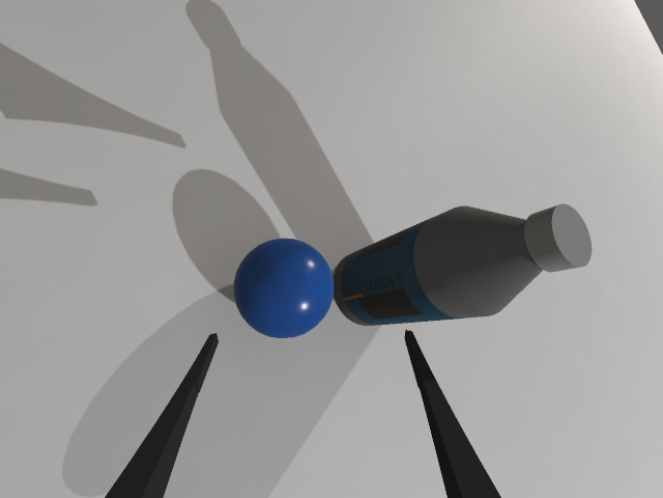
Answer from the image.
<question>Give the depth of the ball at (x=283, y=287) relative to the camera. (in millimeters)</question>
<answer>204</answer>
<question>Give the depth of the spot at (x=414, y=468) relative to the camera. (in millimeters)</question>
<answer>289</answer>
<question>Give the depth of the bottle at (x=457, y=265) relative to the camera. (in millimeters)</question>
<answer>182</answer>
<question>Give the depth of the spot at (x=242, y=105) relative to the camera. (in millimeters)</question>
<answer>294</answer>
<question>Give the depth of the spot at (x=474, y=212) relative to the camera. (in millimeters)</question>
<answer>194</answer>
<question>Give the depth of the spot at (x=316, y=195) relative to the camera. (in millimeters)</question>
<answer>307</answer>
